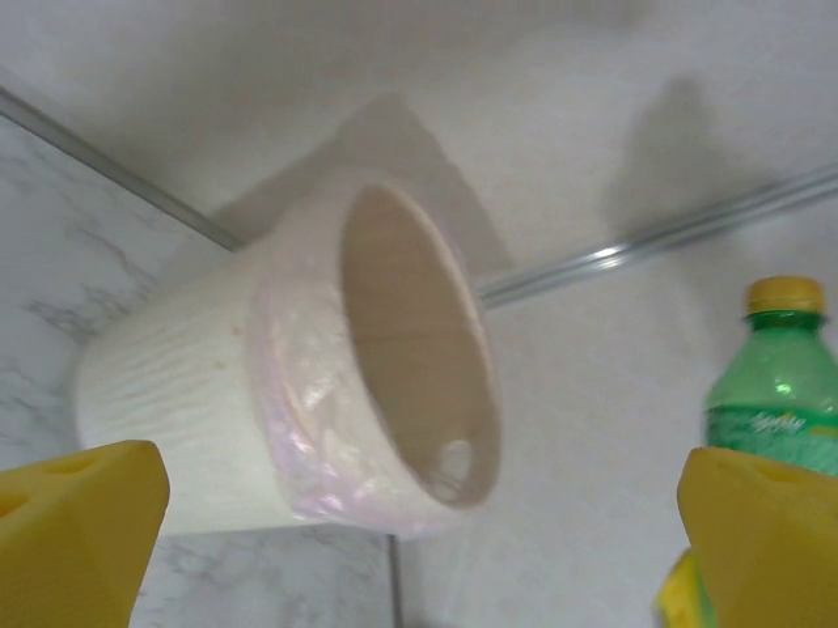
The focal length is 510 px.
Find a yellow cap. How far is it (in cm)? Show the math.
Location: (775, 293)
Endpoints: (786, 276), (786, 309)
Apparent size = 309 - 276 = 33 px
Actual size ~ 1.5 cm
Depth = focal length * actual size / apparent size = 510 * 1.5 / 33 = 23.2 cm
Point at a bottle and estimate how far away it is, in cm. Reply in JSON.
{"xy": [773, 408], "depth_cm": 20.4}
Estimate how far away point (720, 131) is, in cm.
61.2
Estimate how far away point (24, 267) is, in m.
0.429
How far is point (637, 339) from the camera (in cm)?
77.6
